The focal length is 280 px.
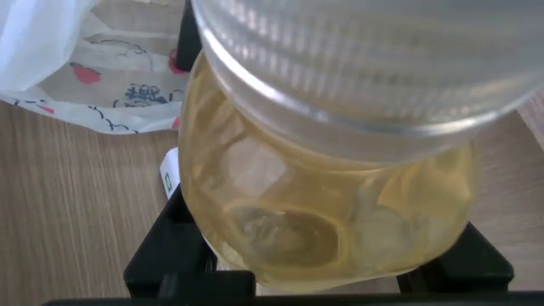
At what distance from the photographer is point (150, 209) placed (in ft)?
0.812

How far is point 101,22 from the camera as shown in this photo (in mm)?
317

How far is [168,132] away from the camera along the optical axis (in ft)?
0.941

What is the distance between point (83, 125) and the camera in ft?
0.824

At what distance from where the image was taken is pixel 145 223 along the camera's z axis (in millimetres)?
241

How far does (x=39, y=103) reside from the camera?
0.244 meters

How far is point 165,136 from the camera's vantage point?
11.18 inches

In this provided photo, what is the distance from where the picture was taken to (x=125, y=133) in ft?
0.873
